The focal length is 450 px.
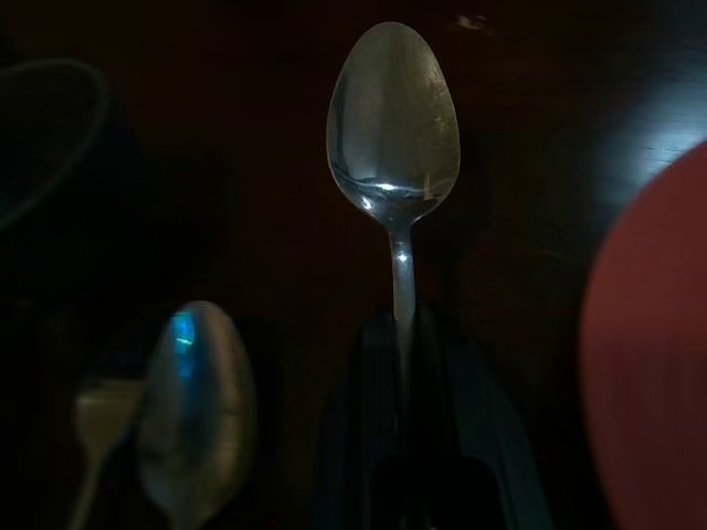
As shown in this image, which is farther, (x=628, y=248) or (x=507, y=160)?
(x=507, y=160)

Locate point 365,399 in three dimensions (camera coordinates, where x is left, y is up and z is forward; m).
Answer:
(-0.002, -0.024, 0.076)

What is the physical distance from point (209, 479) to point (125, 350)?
4.5cm

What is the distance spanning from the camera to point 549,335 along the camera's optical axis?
0.421 feet

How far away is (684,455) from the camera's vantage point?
99 mm

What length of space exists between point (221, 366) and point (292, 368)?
0.03m

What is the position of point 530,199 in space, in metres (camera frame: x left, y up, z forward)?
(-0.061, 0.020, 0.155)

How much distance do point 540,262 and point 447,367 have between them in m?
0.08

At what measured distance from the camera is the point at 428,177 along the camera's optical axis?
0.400 feet

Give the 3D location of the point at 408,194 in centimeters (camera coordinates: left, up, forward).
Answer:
(-1.4, 1.7, 12.2)

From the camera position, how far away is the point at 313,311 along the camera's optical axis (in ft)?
0.48

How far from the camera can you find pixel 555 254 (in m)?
0.14

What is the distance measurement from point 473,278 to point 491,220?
24 millimetres

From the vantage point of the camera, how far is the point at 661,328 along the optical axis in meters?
0.11

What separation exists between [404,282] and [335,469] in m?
0.05

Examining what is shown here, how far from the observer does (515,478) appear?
0.06 metres

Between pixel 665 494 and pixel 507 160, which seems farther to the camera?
pixel 507 160

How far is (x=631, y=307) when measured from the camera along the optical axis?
0.375ft

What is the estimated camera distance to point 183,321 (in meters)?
0.12
